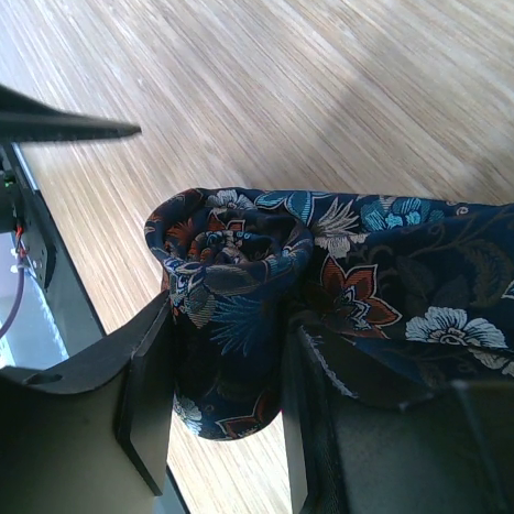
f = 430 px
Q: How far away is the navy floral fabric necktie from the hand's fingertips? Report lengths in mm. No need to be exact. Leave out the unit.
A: 69
